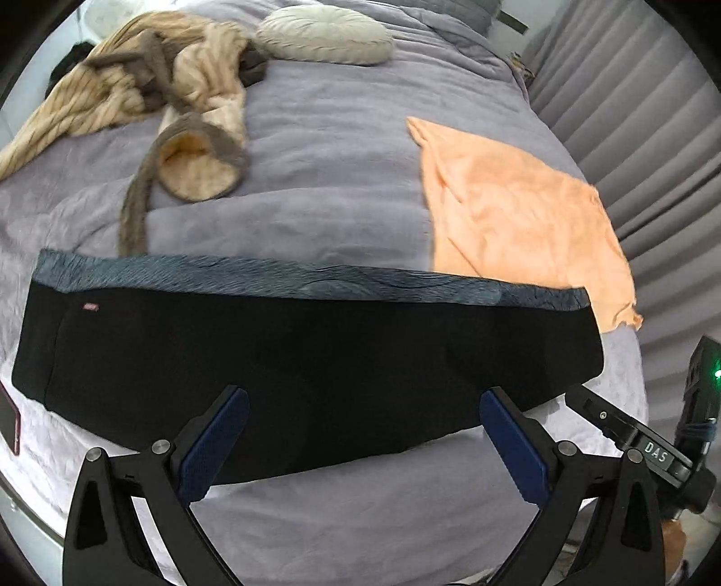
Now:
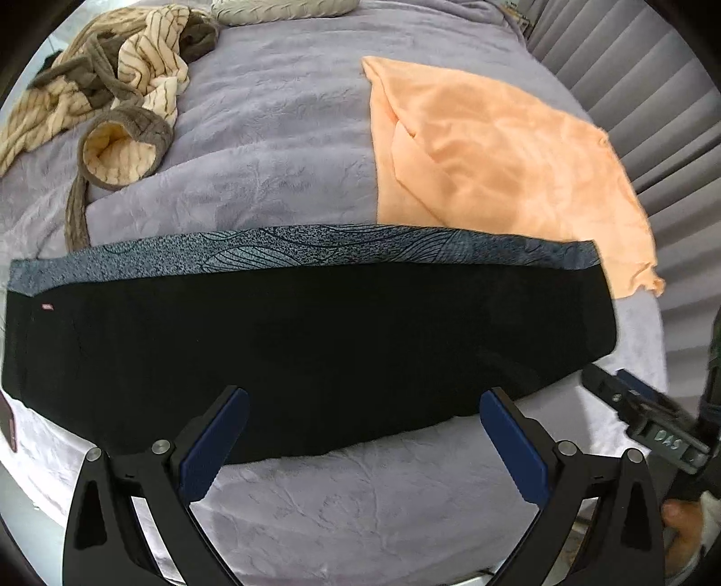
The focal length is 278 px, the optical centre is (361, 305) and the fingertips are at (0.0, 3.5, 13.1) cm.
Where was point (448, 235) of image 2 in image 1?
[484, 284]
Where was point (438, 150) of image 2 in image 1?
[476, 214]
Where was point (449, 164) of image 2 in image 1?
[483, 226]
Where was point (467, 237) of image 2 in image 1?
[497, 286]
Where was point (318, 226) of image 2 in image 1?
[394, 270]
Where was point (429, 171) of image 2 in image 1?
[471, 232]
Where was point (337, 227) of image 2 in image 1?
[410, 272]
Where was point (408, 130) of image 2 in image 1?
[456, 196]
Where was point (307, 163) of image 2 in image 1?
[381, 215]
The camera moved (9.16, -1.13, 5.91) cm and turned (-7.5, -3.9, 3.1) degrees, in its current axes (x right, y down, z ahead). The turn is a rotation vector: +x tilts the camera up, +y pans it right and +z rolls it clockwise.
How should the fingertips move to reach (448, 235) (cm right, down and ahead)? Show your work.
In image 1: (484, 284)
Lens distortion: too large to triangulate
Depth by eye ≈ 23.6 cm
Right of the camera ≈ 7.8 cm
Down from the camera ≈ -6.3 cm
From the fingertips = (right, down, depth) − fingertips = (7.8, -6.3, 23.6) − (0.0, 3.5, 13.1) = (7.8, -9.8, 10.5) cm
Would closing now pinch that exact spot? no
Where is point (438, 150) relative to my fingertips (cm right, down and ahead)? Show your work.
In image 1: (476, 214)
Lens distortion: too large to triangulate
Depth by eye ≈ 25.7 cm
Right of the camera ≈ 8.2 cm
Down from the camera ≈ -16.6 cm
From the fingertips = (right, down, depth) − fingertips = (8.2, -16.6, 25.7) − (0.0, 3.5, 13.1) = (8.2, -20.1, 12.6) cm
Would closing now pinch that exact spot? no
